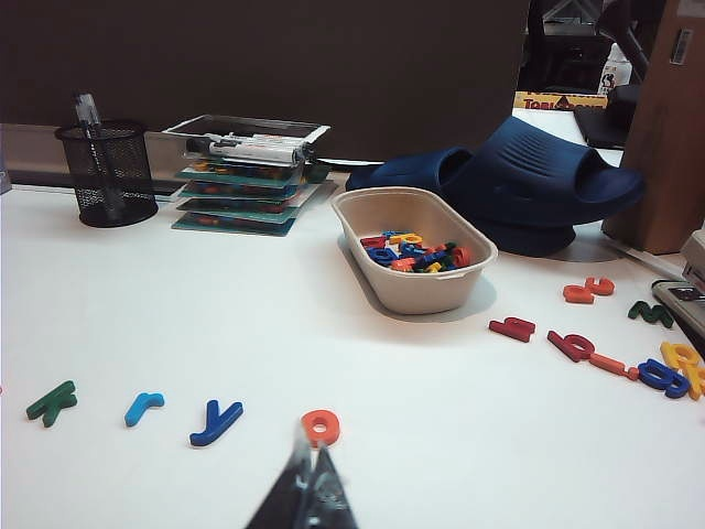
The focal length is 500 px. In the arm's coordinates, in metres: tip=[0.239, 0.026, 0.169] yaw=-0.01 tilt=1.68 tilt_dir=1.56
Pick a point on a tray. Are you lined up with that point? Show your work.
Tray: pixel (410, 289)
Going straight down, the gripper lands: below the image
Gap right in the image ≈ 0.046 m
Gap up in the image ≈ 0.273 m
Image right, in the arm's axes = (cos(yaw), sin(yaw)) = (cos(-0.01), sin(-0.01)) = (1.000, -0.010)
Image up, in the arm's axes = (-sin(yaw), cos(yaw)) = (0.010, 1.000)
Move = gap right × image right + gap up × image up = 0.046 × (1.000, -0.010) + 0.273 × (0.010, 1.000) = (0.049, 0.273) m
New position = tip + move = (0.239, 0.026) + (0.049, 0.273) = (0.288, 0.299) m
Length of the move = √(0.049² + 0.273²) = 0.277 m
Lined up (within 0.02 m)? 0.277 ≥ 0.02, so no
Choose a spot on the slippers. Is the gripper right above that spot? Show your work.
Slippers: pixel (529, 182)
Going straight down, the gripper lands: below the image
Gap right in the image ≈ 0.168 m
Gap up in the image ≈ 0.404 m
Image right, in the arm's axes = (cos(yaw), sin(yaw)) = (cos(-0.01), sin(-0.01)) = (1.000, -0.010)
Image up, in the arm's axes = (-sin(yaw), cos(yaw)) = (0.010, 1.000)
Move = gap right × image right + gap up × image up = 0.168 × (1.000, -0.010) + 0.404 × (0.010, 1.000) = (0.172, 0.402) m
New position = tip + move = (0.239, 0.026) + (0.172, 0.402) = (0.411, 0.428) m
Length of the move = √(0.172² + 0.402²) = 0.437 m
Lined up (within 0.02 m)? 0.437 ≥ 0.02, so no
